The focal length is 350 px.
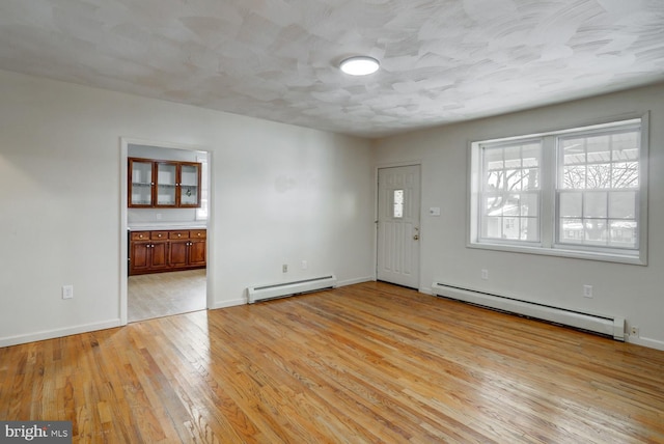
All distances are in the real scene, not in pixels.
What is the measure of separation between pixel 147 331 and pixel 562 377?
12.6ft

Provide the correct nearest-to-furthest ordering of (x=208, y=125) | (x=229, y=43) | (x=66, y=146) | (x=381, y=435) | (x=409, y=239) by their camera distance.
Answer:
1. (x=381, y=435)
2. (x=229, y=43)
3. (x=66, y=146)
4. (x=208, y=125)
5. (x=409, y=239)

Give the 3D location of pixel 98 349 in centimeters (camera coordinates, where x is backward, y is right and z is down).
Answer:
(-315, -212, 115)

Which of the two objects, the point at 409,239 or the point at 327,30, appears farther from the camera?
the point at 409,239

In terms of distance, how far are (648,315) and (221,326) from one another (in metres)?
4.31

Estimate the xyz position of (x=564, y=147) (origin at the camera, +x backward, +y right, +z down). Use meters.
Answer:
(-4.06, 2.72, -0.87)

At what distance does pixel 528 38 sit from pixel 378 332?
2885 millimetres

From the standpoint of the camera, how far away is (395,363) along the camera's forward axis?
2938mm

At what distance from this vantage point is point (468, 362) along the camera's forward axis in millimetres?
2975

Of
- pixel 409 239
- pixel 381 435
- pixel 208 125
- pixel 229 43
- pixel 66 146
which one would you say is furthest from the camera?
pixel 409 239

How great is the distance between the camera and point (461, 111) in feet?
14.1

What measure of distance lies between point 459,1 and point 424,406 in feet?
8.26

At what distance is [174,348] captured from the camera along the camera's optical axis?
320cm

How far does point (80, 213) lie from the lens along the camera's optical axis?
3.51m

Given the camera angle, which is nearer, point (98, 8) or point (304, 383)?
point (98, 8)

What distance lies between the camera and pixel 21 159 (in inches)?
127

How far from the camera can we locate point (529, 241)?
4.39m

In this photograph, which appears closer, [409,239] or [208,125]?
[208,125]

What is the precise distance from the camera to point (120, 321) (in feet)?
12.3

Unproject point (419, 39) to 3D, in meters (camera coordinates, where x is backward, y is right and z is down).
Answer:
(-2.46, 0.62, -1.29)

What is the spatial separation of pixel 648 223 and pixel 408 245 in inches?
116

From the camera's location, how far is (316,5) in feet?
6.76

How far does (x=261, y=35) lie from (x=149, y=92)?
1.90 m
